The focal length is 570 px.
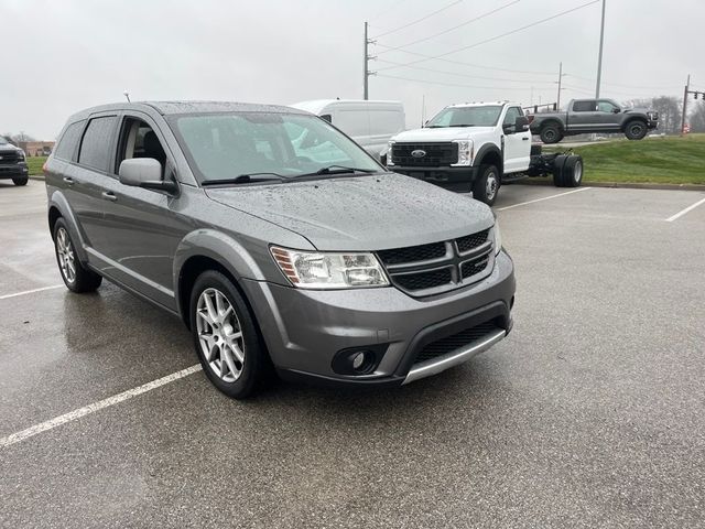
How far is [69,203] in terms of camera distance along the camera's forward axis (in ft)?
17.4

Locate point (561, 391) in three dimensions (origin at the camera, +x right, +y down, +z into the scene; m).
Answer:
(1.27, 0.77, 3.48)

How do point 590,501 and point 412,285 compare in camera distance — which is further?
point 412,285

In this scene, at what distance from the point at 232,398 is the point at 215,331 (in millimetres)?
414

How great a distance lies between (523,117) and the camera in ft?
40.8

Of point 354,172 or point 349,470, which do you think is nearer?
point 349,470

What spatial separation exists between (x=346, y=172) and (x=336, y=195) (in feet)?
2.29

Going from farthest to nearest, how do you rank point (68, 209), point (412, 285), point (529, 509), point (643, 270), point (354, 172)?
point (643, 270)
point (68, 209)
point (354, 172)
point (412, 285)
point (529, 509)

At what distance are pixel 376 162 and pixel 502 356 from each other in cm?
183

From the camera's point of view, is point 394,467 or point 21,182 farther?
point 21,182

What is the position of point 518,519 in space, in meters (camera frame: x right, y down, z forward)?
(0.68, 1.05, 2.36)

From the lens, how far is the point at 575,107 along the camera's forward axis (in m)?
24.8

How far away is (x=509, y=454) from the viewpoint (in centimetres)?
283

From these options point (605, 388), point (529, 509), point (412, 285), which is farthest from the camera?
point (605, 388)

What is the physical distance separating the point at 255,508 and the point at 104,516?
2.08ft

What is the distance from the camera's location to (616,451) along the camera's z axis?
112 inches

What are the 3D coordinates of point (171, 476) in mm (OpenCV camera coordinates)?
(-854, 999, 2701)

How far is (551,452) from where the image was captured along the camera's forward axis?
9.31ft

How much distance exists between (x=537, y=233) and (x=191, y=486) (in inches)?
285

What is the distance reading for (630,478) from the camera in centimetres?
262

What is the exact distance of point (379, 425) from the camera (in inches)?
123

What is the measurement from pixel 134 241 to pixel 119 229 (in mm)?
292

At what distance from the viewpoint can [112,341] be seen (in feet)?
14.7
